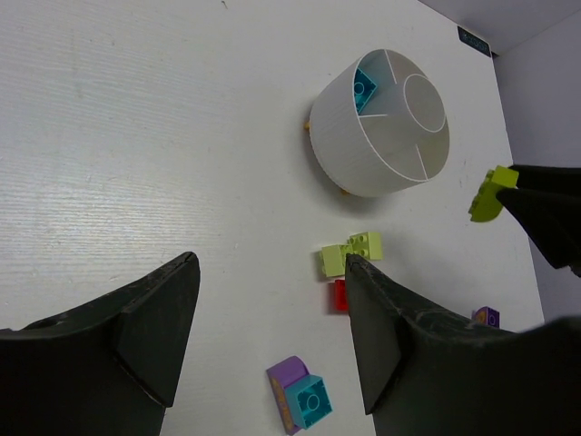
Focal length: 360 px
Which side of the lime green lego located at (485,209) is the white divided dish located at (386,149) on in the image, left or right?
Left.
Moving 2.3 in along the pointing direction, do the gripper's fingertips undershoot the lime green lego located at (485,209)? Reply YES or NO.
YES.
